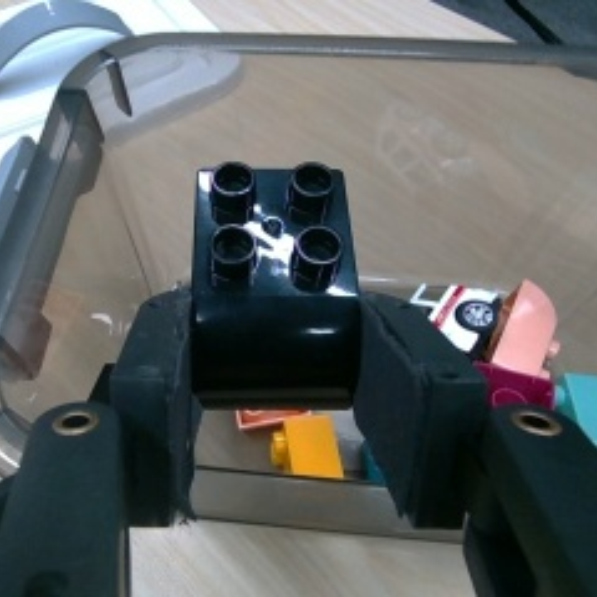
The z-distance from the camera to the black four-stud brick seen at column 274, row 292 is 0.105 m.
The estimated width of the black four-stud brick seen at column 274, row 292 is 0.032 m.
